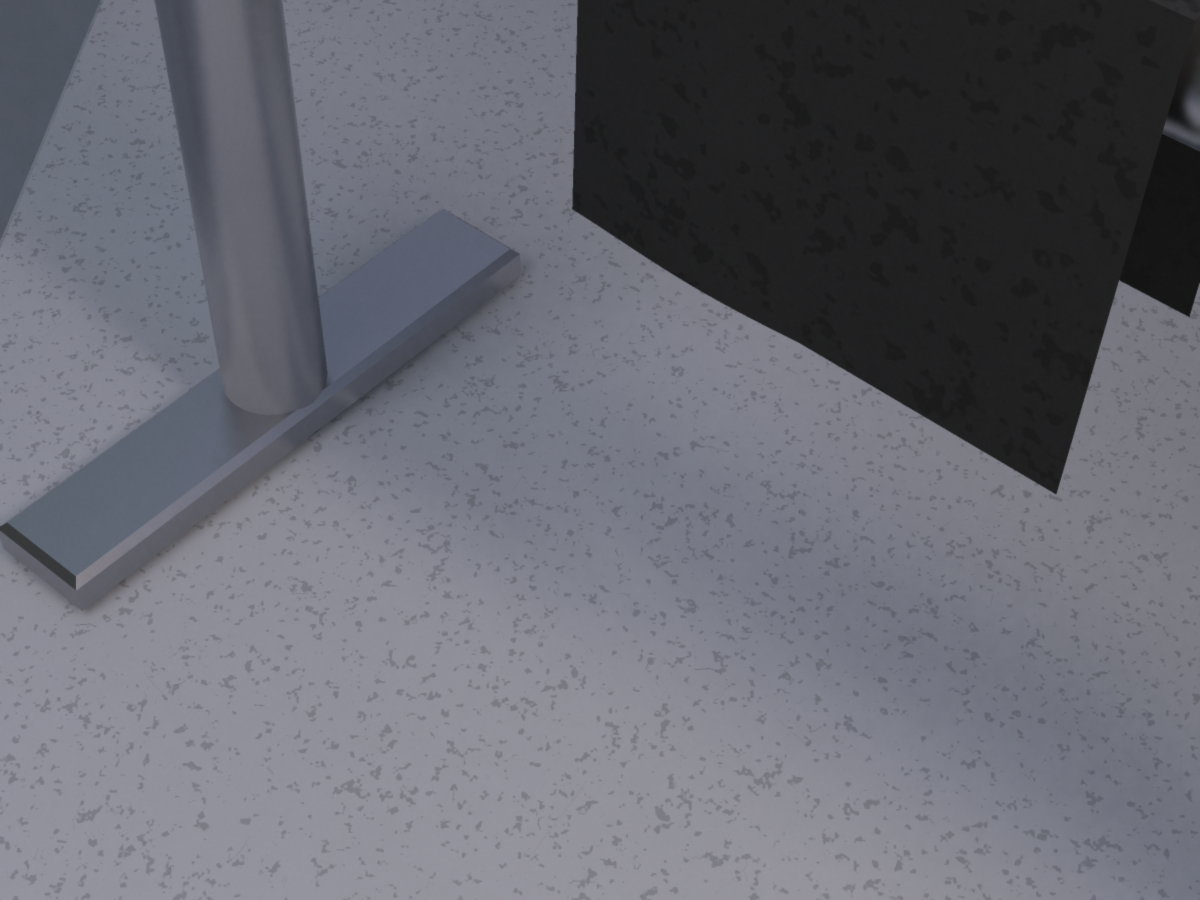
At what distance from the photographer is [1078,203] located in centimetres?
29.6

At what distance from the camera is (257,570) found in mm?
510

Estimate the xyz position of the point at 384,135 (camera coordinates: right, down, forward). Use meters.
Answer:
(-0.066, -0.096, 0.626)

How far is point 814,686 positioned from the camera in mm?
488

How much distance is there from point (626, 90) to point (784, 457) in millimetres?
205

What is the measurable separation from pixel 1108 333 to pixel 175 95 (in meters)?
0.27

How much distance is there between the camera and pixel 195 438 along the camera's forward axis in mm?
524

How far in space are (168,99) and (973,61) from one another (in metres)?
0.39

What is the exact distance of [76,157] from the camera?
0.62 meters

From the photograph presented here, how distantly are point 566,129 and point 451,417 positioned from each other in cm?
12.6

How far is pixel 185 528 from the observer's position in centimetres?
51.5

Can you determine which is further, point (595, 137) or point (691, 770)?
point (691, 770)

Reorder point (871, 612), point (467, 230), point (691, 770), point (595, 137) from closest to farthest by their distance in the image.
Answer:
point (595, 137) → point (691, 770) → point (871, 612) → point (467, 230)

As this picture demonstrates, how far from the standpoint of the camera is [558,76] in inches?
25.47

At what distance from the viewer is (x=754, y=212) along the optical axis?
34.2 centimetres

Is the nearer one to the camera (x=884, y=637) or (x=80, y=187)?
(x=884, y=637)

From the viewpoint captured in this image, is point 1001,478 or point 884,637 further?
point 1001,478

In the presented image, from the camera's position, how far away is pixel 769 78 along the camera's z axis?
1.061 ft

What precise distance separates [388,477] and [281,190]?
0.09 meters

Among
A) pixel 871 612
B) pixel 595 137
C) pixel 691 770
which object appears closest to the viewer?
pixel 595 137

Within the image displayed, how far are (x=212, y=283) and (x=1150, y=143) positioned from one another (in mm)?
278

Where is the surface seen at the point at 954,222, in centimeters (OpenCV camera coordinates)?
(5.4, -3.5, 31.4)

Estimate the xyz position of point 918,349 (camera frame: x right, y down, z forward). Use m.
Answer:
(0.052, -0.016, 0.334)
